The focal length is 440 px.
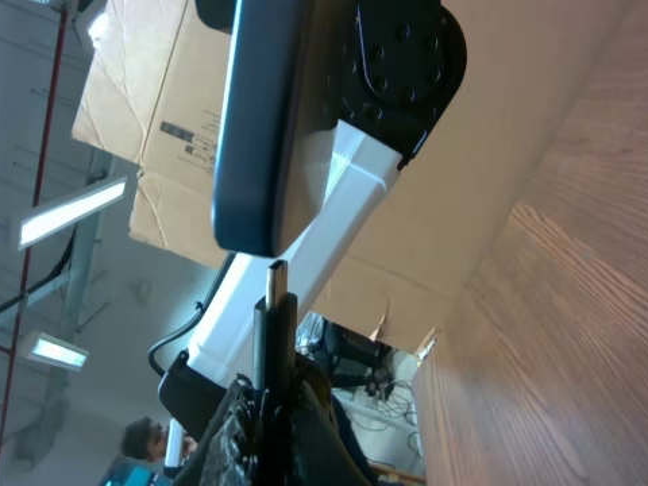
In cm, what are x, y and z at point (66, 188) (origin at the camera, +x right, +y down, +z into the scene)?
(-227.6, -48.4, 366.9)

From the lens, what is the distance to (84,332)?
4367mm

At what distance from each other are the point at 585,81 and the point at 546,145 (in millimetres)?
112

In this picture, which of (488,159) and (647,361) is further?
(488,159)

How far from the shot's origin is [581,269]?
1.833 ft

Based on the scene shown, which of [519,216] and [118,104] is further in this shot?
[118,104]

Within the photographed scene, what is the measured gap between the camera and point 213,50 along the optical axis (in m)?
0.801

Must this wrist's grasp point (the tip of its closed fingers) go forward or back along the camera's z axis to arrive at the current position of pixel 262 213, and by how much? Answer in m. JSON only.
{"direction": "back", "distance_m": 0.038}

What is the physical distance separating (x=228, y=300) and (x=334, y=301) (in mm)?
718

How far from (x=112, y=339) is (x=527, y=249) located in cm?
455.0

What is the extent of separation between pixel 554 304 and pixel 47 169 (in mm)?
3925

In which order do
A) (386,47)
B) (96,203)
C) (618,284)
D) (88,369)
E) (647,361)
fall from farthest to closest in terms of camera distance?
(88,369)
(96,203)
(618,284)
(647,361)
(386,47)

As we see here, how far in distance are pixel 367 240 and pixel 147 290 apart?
3813mm

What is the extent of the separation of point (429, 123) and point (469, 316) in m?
0.657

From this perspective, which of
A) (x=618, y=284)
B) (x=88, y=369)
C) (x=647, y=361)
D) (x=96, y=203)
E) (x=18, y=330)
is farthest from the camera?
(x=88, y=369)

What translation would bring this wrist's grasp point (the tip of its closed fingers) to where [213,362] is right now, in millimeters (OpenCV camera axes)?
(-61, 41, 178)

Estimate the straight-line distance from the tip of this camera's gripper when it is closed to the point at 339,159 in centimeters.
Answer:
15.7

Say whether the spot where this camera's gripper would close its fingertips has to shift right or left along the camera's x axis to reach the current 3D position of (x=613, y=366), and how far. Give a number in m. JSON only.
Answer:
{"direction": "right", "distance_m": 0.288}

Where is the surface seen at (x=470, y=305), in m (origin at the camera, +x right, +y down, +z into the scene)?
(0.265, 0.115, 0.828)

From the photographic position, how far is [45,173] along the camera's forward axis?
3.444m

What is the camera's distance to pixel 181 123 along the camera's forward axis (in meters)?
0.854

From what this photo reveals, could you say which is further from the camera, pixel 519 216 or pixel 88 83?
pixel 88 83

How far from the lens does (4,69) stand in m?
2.903

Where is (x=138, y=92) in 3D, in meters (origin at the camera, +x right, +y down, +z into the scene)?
(-0.370, -0.301, 0.840)

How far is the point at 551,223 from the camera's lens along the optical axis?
0.671 meters

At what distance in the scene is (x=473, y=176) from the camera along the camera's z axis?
0.852 meters

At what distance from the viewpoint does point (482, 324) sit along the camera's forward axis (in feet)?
2.460
